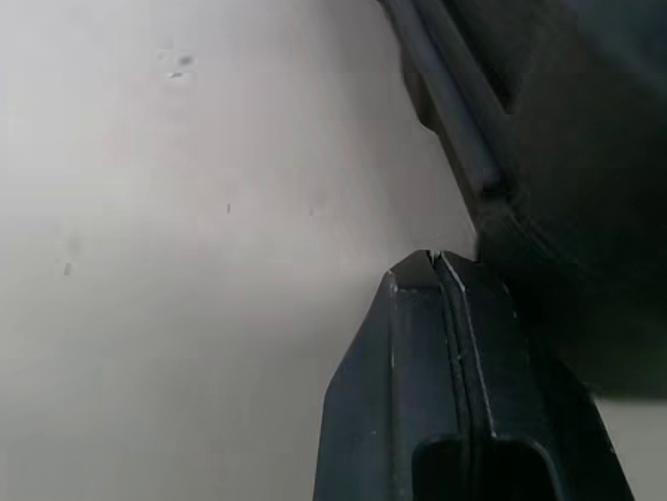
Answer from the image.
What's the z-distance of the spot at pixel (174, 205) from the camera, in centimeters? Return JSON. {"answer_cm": 11.4}
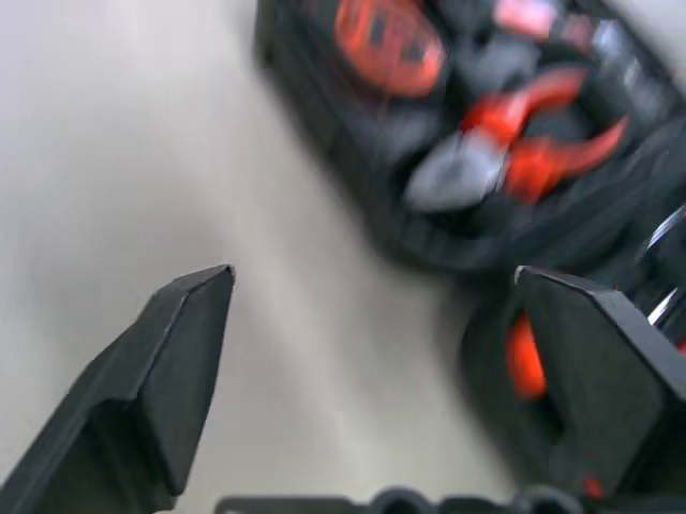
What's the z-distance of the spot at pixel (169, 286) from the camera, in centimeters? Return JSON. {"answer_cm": 8.1}
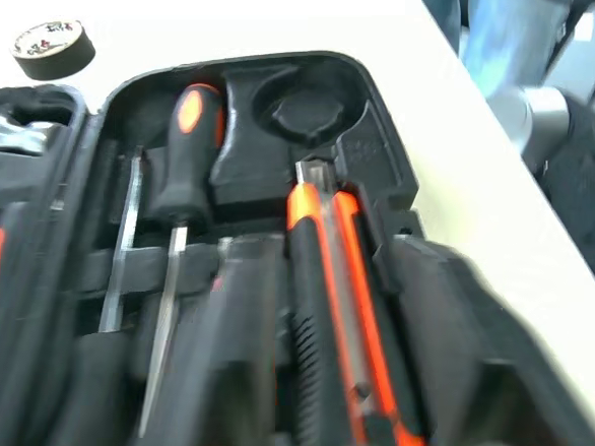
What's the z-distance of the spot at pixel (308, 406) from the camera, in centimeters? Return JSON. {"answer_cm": 8.2}
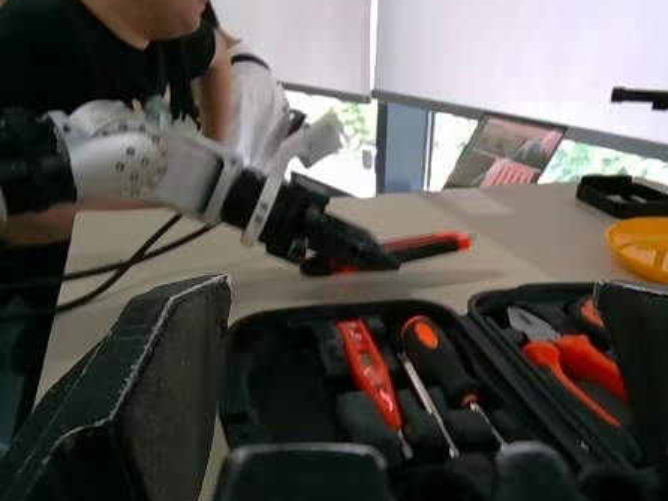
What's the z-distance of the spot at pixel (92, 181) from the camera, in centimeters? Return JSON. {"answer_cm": 38.9}
